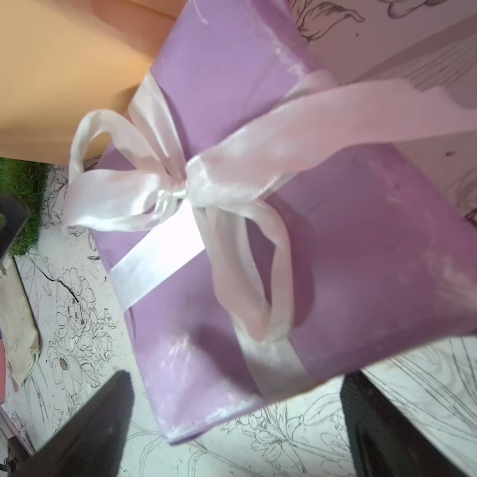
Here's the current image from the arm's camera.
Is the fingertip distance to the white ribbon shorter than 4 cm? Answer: No
